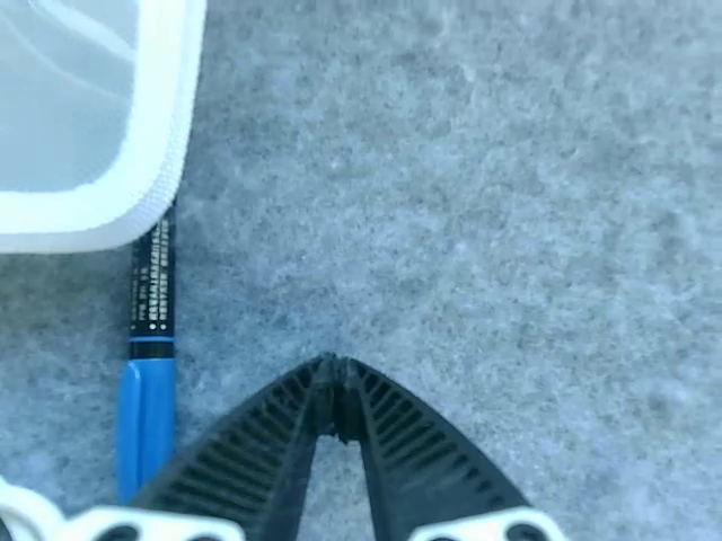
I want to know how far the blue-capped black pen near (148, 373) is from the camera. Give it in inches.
5.2 in

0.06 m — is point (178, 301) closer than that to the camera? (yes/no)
no

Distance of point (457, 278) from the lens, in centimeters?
14.1 cm

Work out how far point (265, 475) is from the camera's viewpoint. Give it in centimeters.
8.9 cm

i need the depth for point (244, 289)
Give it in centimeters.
14.1 cm

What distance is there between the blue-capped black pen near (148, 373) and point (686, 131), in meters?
0.163 m

